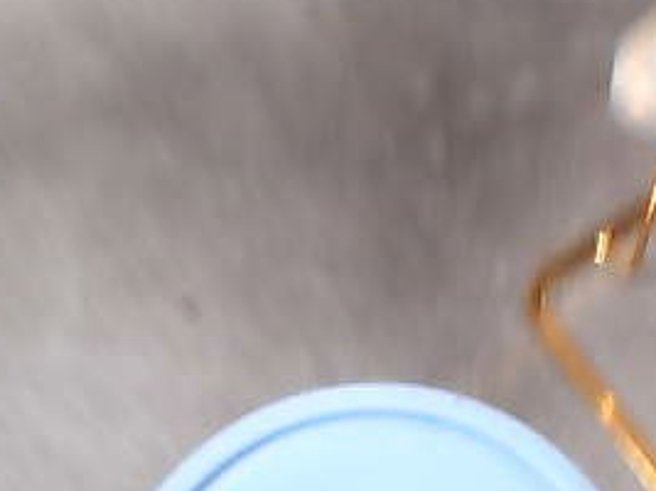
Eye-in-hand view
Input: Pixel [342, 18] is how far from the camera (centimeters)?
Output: around 41.0cm
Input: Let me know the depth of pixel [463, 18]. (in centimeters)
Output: around 40.1cm
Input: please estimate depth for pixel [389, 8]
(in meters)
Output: around 0.408m
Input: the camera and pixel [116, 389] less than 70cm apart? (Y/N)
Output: Y
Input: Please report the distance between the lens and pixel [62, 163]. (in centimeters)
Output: around 40.4cm
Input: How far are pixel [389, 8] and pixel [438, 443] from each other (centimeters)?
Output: around 31.4cm
